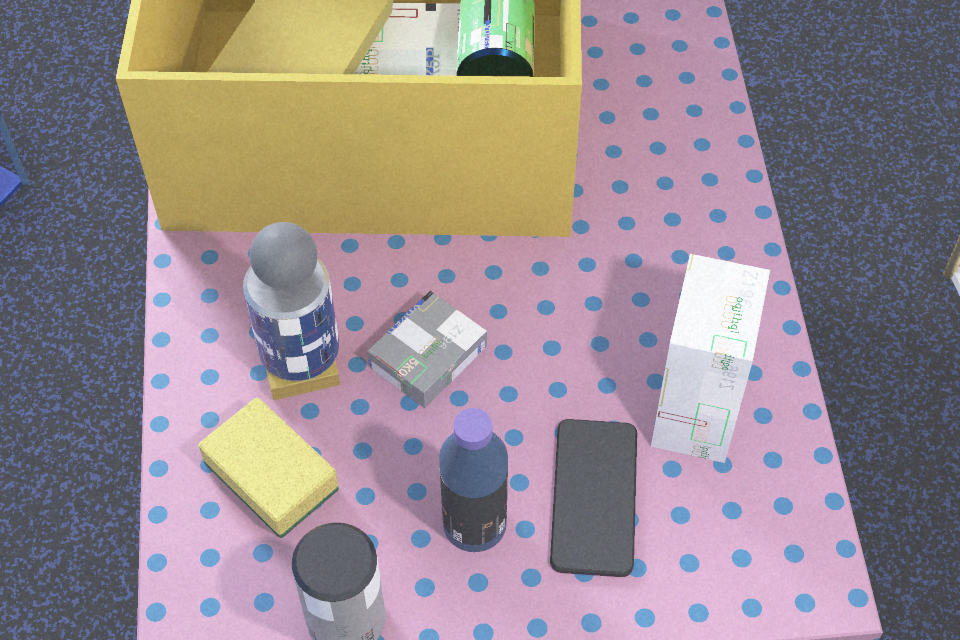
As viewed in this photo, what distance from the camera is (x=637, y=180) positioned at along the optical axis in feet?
5.06

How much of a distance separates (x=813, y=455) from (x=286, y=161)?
54.5 cm

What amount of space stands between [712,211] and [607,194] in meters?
0.10

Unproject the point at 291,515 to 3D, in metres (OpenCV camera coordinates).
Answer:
(-0.161, 0.166, 1.315)

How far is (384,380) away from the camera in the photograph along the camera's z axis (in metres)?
1.42

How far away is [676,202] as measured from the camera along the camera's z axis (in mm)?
1526

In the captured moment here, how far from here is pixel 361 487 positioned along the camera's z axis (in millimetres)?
1357

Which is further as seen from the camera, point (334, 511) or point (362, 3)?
point (362, 3)

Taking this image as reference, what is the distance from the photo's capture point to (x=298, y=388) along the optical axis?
55.08 inches

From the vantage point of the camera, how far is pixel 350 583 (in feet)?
3.86

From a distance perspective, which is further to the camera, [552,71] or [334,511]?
[552,71]

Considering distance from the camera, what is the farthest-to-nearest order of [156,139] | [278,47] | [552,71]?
1. [552,71]
2. [278,47]
3. [156,139]

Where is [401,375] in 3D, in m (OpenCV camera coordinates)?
(-0.070, 0.050, 1.386)

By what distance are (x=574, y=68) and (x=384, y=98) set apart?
0.17 meters

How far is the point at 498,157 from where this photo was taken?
1.40 m

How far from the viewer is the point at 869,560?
2291 millimetres

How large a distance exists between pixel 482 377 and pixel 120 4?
5.811 feet

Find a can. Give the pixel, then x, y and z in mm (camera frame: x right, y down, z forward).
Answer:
(496, 38), at (16, -265, 1454)
